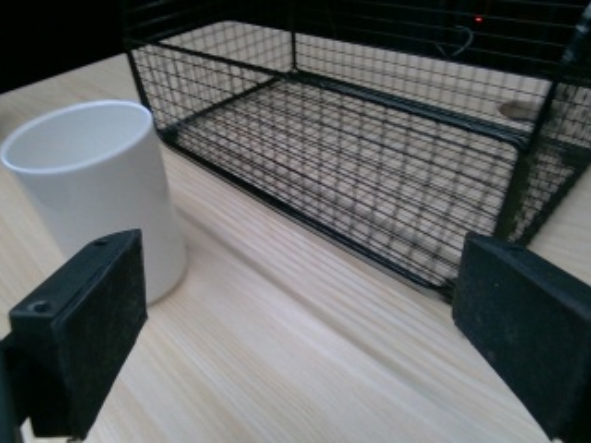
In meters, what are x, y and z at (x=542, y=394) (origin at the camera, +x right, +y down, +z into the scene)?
(0.043, 0.031, 0.075)

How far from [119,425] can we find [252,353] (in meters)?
0.07

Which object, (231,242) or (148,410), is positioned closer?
(148,410)

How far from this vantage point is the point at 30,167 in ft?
0.64

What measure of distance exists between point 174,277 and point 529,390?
19.6 cm

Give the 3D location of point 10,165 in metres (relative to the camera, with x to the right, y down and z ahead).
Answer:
(-0.128, -0.025, 0.168)

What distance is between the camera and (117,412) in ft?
0.61

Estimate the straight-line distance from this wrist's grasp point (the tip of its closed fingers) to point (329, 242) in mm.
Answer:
159

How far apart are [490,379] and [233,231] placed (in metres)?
0.17

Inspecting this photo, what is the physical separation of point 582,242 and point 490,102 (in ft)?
0.65

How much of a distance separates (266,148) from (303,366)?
0.710ft

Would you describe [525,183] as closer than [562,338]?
No

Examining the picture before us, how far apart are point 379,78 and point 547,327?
0.44 m

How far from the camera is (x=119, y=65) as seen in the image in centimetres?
57.4

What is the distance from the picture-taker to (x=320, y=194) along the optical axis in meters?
0.31

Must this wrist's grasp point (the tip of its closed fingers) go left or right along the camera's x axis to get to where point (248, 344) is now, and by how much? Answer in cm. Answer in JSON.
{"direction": "left", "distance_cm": 2.4}

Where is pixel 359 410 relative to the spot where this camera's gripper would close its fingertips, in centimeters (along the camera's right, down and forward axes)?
(3.0, 8.0, 7.3)

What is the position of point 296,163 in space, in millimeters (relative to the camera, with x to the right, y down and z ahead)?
(0, -50, 344)

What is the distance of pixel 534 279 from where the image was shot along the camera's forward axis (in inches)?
3.02

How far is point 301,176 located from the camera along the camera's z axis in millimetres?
326

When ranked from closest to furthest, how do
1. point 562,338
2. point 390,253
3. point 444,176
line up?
point 562,338 < point 390,253 < point 444,176

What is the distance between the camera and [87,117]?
216 millimetres

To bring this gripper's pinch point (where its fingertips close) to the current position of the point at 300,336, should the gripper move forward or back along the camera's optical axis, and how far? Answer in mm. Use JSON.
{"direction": "forward", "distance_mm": 103}

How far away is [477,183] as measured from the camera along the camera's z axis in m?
0.31

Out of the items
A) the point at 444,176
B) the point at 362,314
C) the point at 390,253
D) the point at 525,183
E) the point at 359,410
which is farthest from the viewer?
the point at 444,176

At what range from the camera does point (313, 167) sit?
1.094ft

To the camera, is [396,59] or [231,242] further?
[396,59]
